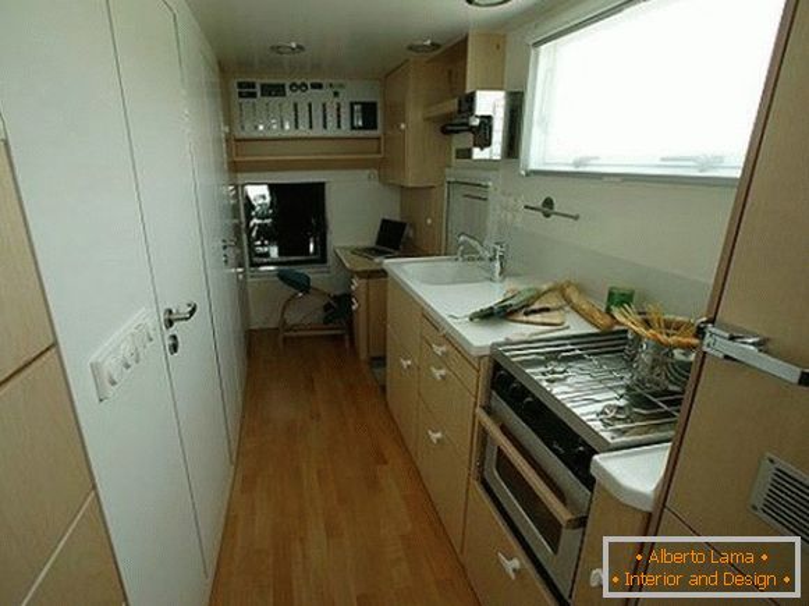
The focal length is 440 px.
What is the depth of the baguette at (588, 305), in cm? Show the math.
Opposite edges: (561, 284), (611, 329)
Real span ≈ 24.7 cm
Span in pixels = √((611 − 561)² + (329 − 284)²) = 67 px
Distance from the camera = focal length × real span / span in pixels = 440 × 24.7 / 67 = 162.2 cm
